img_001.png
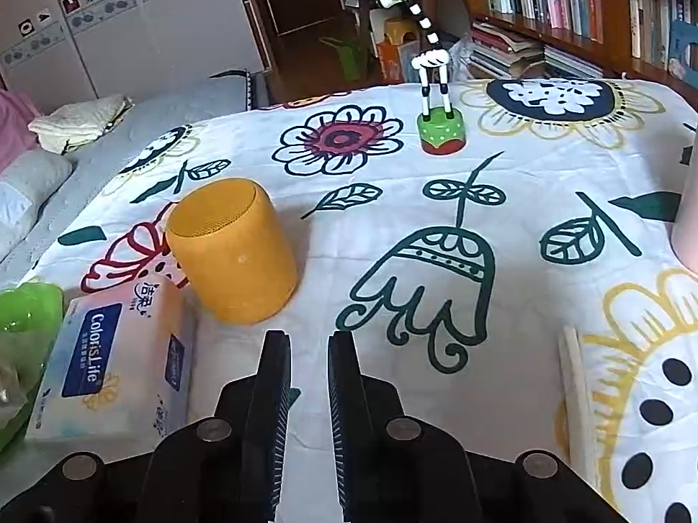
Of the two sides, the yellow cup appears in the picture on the left.
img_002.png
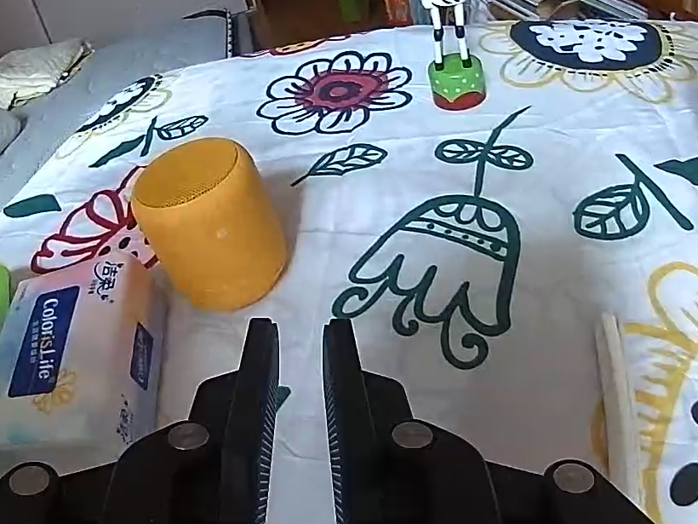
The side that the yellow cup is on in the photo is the left.
